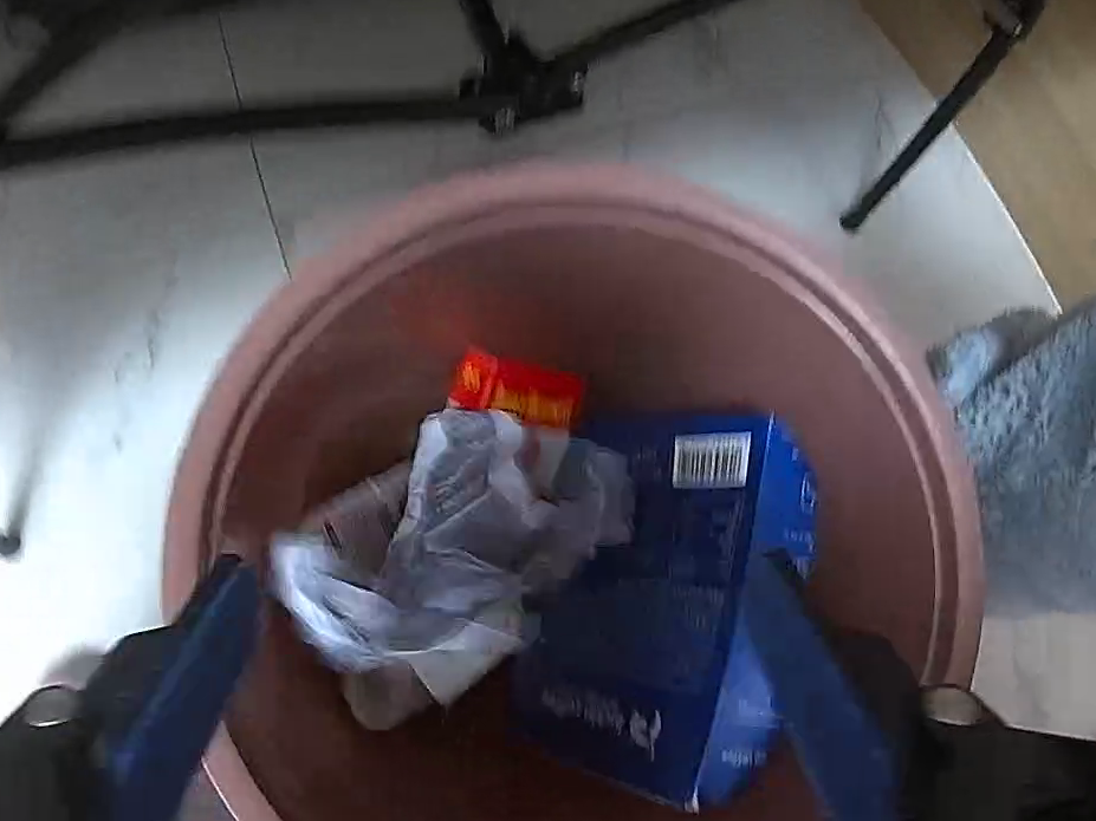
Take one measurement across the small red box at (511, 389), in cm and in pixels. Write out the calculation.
Physical size ≈ 6.3 cm
Edges: (453, 375), (581, 406)
Size in pixels = √((581 − 453)² + (406 − 375)²) = 132 px
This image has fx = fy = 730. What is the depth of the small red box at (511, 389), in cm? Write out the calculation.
Depth = focal length × physical size / size in pixels = 730 × 6.3 / 132 = 34.8 cm
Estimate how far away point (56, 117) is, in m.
0.612
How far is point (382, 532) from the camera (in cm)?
31.3
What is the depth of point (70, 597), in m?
0.469
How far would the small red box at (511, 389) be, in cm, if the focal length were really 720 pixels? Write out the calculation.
Depth = focal length × physical size / size in pixels = 720 × 6.3 / 132 = 34.4 cm
